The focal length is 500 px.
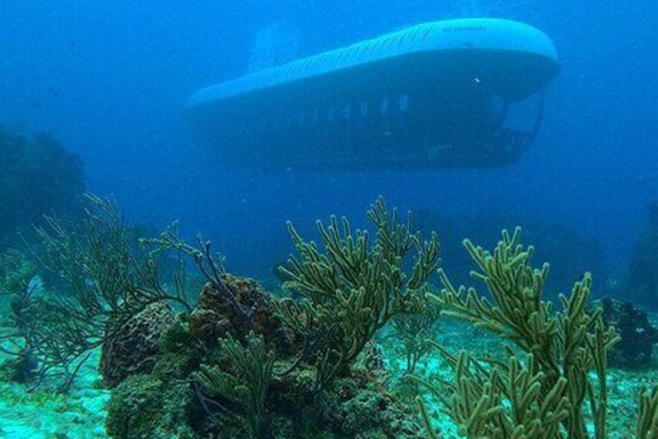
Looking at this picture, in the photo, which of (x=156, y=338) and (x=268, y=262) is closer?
(x=156, y=338)

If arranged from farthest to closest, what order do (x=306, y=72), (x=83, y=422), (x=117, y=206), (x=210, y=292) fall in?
(x=306, y=72) > (x=117, y=206) > (x=83, y=422) > (x=210, y=292)

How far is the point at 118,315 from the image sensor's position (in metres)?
5.60

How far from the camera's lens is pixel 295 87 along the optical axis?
21.5m

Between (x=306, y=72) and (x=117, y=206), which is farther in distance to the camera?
(x=306, y=72)

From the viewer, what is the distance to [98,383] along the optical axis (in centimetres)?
645

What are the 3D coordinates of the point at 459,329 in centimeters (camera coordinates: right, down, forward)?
(326, 272, 1194)

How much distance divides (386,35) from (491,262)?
1766 cm

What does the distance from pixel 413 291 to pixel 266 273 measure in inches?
743

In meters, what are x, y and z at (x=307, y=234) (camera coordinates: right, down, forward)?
(-1.42, 1.15, 38.49)

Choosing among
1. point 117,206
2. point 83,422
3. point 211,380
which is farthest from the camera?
point 117,206

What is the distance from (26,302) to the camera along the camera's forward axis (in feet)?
28.3

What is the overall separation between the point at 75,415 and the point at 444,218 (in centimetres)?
2436

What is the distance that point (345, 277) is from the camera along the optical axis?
3971 mm

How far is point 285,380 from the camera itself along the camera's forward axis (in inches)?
147

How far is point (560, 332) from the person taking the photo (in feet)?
7.94

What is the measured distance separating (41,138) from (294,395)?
24.2m

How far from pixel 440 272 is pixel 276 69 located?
2192 cm

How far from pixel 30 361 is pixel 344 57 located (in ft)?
50.9

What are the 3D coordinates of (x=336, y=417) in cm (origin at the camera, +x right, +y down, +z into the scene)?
(8, 151, 380)

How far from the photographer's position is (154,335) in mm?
4730

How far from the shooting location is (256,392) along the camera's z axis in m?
3.47
